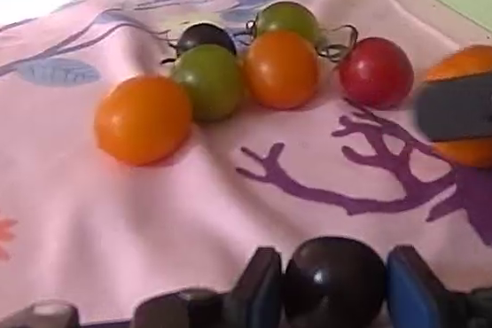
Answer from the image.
the orange fruit seen at (143, 118) z-depth (centimetres) = 21.3
Euclidean distance the dark fruit seen at (335, 277) to the orange fruit seen at (143, 118) (centimetres) = 10.3
the orange fruit seen at (143, 118) width (real) (centimetres) = 3.4
